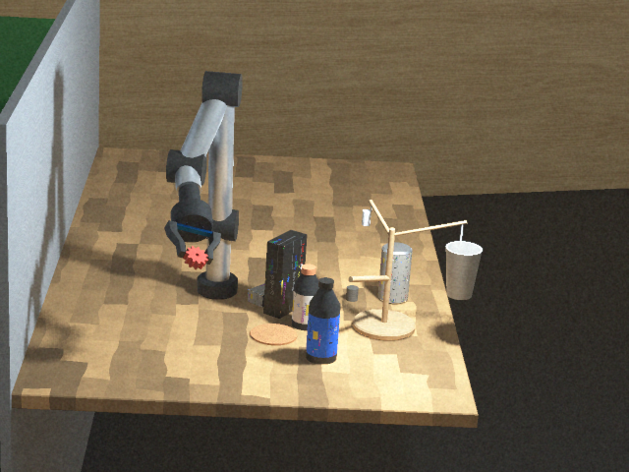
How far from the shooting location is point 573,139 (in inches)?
251.94

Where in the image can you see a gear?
(196, 258)

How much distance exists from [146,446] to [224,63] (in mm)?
2060

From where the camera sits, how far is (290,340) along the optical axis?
3056 mm

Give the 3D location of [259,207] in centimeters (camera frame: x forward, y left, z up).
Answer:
(376.9, 13.7, 7.0)

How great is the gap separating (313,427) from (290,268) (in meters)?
1.342

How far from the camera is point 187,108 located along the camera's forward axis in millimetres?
5877

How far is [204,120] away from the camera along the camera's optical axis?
3.037 metres

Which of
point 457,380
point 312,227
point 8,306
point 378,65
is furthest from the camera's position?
point 378,65

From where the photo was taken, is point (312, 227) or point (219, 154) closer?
point (219, 154)

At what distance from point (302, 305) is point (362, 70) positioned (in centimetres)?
304.0

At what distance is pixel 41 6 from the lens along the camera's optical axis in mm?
5574

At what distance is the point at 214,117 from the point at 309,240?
63.0 centimetres

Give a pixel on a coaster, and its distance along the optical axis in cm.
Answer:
(273, 334), 307.8 cm

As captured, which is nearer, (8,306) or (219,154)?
(8,306)

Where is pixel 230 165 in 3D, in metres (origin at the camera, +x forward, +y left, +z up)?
(3.125, 0.175, 0.146)

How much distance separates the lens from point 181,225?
293.0 cm

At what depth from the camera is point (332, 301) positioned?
2938mm

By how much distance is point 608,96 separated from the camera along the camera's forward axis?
6.370m
